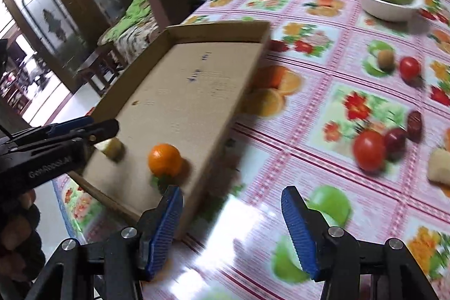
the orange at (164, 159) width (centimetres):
3.4
